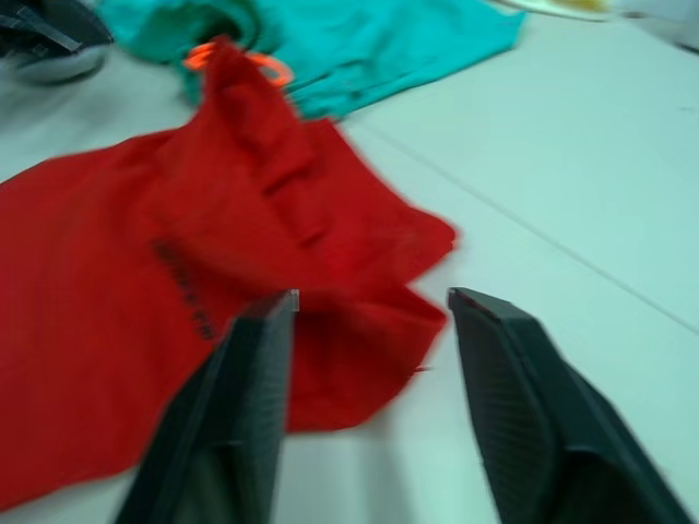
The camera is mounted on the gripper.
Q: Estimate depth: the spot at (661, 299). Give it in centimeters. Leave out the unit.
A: 20.0
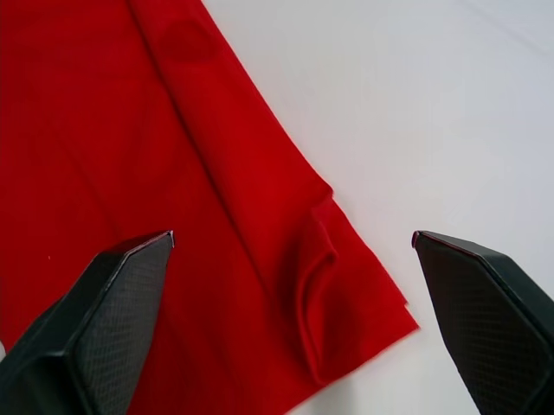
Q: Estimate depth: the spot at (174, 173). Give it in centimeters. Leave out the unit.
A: 16.1
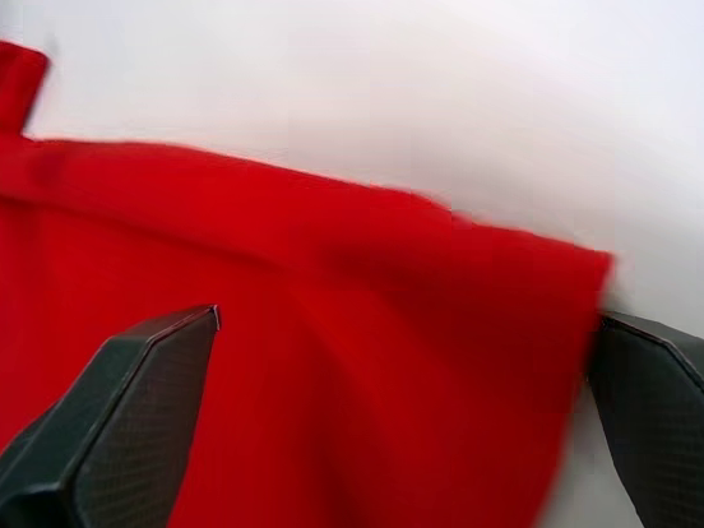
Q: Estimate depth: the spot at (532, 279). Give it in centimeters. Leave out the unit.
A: 8.5
